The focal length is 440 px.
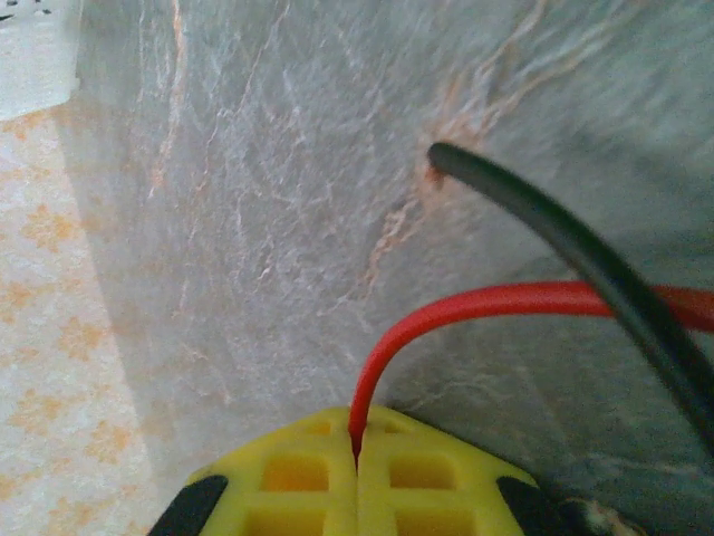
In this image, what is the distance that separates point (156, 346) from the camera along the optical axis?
29.4cm

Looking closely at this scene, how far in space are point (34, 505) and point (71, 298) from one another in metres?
0.25

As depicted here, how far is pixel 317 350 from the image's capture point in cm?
10.9

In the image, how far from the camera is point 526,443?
0.06 metres

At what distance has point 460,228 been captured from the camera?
0.211 feet

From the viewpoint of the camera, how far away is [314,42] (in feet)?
0.27

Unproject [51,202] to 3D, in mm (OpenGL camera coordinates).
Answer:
(-387, 77, -540)

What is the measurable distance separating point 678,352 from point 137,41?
0.20 metres

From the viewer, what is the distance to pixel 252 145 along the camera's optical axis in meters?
0.11

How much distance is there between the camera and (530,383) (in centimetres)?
6.1

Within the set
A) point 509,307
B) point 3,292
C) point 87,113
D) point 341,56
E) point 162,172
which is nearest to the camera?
point 509,307

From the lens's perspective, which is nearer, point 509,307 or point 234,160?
point 509,307

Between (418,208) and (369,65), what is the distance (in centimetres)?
2.5

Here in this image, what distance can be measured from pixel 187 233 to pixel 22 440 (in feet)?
1.72

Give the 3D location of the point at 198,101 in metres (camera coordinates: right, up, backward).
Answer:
(-0.050, 0.050, -0.133)

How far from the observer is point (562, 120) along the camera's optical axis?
4.9 cm

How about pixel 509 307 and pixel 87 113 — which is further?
pixel 87 113

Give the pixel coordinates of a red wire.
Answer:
(479, 303)
